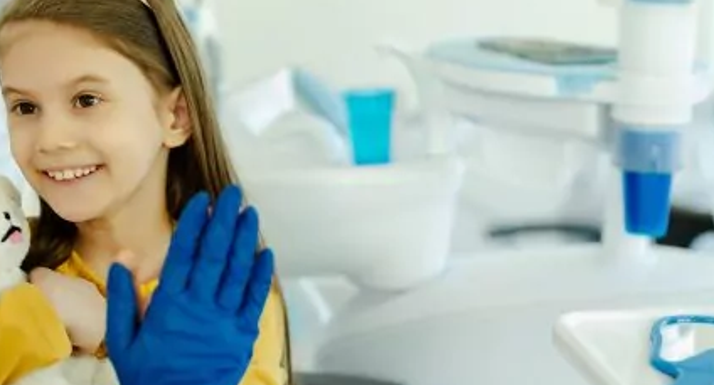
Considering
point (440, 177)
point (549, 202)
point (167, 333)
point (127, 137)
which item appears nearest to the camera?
point (167, 333)

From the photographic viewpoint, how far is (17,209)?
105 centimetres

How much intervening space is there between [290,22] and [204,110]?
99cm

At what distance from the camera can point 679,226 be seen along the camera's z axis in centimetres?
197

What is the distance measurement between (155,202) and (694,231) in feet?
3.48

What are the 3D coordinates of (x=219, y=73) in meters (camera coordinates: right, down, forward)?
(-0.19, -0.17, 1.89)

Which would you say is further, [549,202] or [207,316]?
[549,202]

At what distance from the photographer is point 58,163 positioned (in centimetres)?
108

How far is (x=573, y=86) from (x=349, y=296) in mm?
425

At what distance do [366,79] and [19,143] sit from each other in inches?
43.8

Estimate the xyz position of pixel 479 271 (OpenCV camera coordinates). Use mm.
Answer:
(147, 95, 1574)

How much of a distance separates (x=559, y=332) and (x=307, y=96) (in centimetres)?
75

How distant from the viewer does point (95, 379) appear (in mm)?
1064

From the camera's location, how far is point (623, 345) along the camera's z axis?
36.8 inches

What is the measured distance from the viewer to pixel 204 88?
1.18 meters

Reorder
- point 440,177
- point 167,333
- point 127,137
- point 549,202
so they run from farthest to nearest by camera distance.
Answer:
point 549,202 > point 440,177 > point 127,137 > point 167,333

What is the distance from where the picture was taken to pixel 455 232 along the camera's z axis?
2215mm

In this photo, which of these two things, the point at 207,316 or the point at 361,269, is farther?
the point at 361,269

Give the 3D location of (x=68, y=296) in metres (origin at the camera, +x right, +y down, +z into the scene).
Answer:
(-0.23, 0.08, 1.06)

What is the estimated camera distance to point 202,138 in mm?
1166

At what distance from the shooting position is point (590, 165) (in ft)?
6.78

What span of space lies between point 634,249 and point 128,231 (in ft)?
2.11

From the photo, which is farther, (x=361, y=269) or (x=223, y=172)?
(x=361, y=269)
